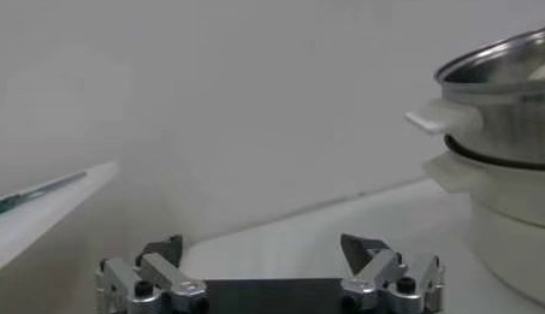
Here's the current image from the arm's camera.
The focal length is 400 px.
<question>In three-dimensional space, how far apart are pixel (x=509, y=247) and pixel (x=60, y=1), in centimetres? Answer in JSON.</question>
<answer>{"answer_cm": 69.9}</answer>
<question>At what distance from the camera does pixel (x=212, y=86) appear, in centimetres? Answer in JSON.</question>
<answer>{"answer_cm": 67.7}</answer>
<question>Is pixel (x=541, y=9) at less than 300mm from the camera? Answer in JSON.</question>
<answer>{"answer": false}</answer>
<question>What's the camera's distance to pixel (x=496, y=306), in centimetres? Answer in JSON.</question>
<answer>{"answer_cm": 41.5}</answer>
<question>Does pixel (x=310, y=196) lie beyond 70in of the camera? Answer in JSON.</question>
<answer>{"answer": false}</answer>
